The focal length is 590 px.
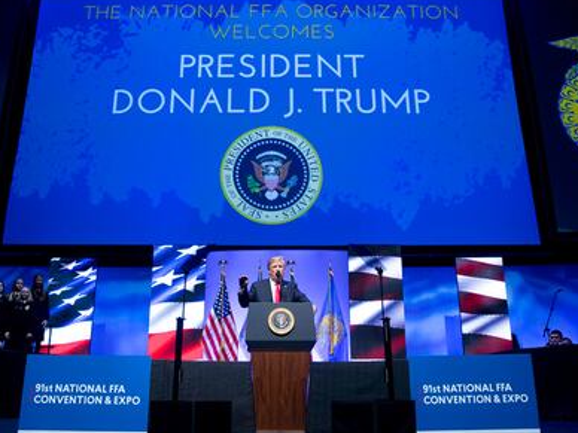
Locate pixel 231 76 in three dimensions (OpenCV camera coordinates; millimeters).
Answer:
(-775, -1891, 7894)

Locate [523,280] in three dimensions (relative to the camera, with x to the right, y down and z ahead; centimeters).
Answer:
(363, 99, 914)

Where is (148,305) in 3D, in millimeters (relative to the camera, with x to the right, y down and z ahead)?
(-2027, 1286, 8427)

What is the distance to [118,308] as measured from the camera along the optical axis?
27.8 ft

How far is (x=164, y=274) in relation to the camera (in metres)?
7.46

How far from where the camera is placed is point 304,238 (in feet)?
23.6

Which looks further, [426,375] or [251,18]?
[251,18]

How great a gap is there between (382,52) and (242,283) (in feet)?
12.1

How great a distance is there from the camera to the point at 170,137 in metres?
7.55

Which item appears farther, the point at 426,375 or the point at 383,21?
the point at 383,21

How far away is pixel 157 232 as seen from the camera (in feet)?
23.7

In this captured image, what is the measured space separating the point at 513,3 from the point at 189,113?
4.91 m

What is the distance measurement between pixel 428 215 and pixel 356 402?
4062 mm

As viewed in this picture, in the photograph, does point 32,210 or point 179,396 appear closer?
point 179,396

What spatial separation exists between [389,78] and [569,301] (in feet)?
14.7

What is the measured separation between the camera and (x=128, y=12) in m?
8.20

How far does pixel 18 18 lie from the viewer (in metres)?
8.27

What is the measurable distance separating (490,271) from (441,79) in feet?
8.69

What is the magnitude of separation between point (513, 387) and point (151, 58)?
6.25 m

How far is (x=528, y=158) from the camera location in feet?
25.3

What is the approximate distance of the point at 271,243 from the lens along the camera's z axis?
23.5 ft
